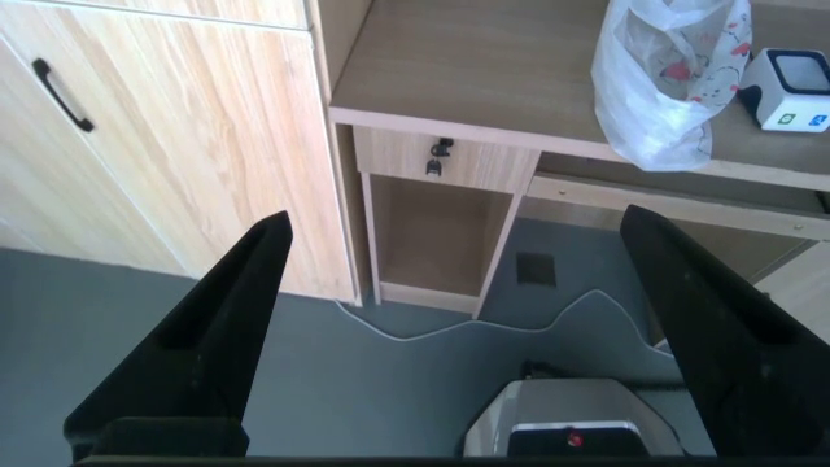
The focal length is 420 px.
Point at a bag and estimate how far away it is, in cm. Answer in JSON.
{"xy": [672, 46], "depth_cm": 69.9}
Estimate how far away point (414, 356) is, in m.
1.116
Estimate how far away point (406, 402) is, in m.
1.054
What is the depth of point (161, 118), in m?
0.677
